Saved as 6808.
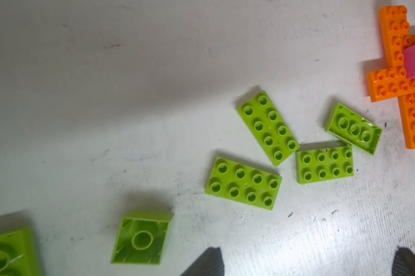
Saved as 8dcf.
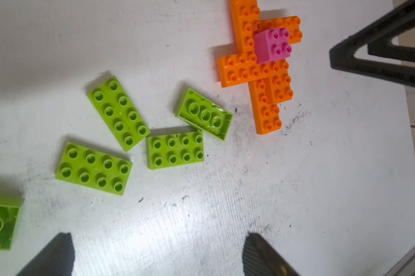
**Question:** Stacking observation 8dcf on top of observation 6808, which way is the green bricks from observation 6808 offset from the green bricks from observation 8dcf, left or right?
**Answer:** right

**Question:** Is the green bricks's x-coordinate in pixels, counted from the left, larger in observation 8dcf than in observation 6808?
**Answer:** no

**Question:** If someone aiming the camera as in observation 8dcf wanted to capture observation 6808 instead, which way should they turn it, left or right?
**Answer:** left

